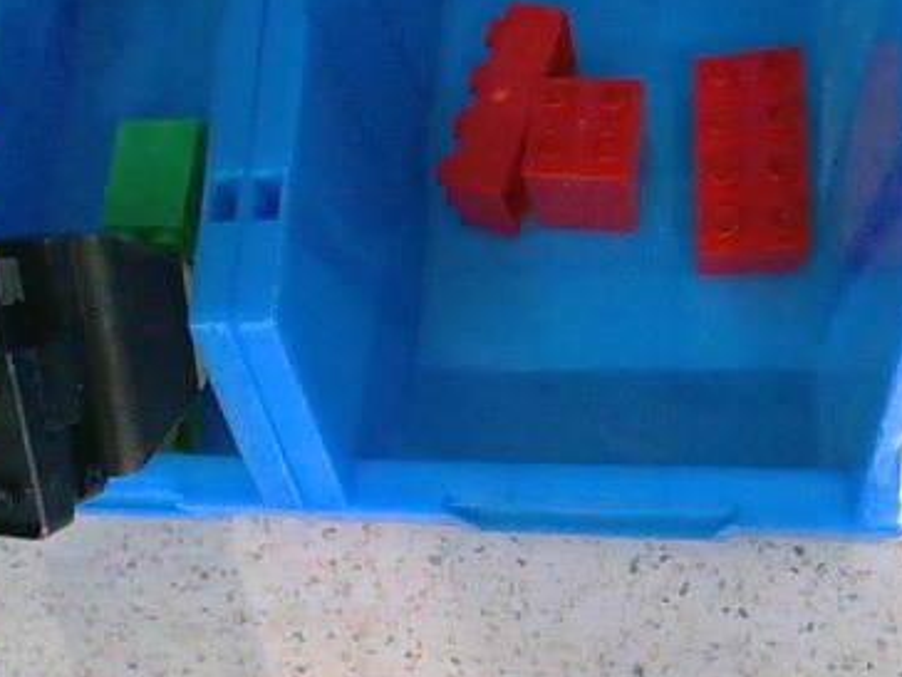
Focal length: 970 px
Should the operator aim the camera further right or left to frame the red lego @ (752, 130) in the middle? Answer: right
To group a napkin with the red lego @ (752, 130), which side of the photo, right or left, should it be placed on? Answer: right
